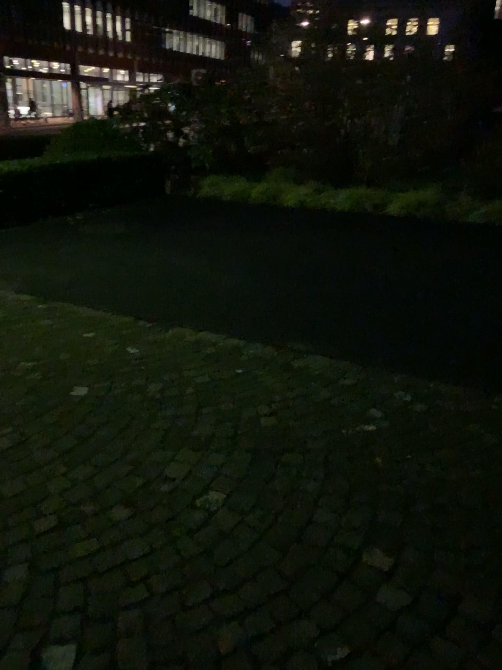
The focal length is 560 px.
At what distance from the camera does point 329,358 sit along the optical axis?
3.41 m

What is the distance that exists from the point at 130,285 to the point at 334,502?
3052 millimetres

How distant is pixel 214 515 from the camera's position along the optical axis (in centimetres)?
202

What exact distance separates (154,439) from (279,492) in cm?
65

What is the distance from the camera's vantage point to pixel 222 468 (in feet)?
7.52

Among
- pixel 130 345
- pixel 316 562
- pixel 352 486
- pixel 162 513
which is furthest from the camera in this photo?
pixel 130 345

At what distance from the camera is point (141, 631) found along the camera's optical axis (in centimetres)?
156

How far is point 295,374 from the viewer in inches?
125

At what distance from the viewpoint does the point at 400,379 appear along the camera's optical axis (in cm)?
317

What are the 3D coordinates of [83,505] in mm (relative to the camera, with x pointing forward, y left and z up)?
(2059, 614, -655)

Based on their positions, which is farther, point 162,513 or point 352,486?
point 352,486

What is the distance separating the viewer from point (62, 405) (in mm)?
2730

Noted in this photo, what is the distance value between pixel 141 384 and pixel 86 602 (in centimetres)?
142

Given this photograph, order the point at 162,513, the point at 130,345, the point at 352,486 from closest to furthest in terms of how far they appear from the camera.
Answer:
1. the point at 162,513
2. the point at 352,486
3. the point at 130,345

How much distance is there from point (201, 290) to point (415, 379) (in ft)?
6.76

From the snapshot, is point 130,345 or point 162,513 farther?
point 130,345

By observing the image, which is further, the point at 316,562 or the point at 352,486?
the point at 352,486

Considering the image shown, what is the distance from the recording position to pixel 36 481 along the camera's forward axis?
2.18 m

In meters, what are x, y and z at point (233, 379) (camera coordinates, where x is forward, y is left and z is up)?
(3.07, 0.10, -0.29)

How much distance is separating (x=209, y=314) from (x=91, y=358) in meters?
1.07

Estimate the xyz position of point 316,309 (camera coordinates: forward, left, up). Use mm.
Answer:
(4273, -509, 144)

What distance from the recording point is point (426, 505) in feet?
6.93

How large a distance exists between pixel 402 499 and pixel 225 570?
765 millimetres
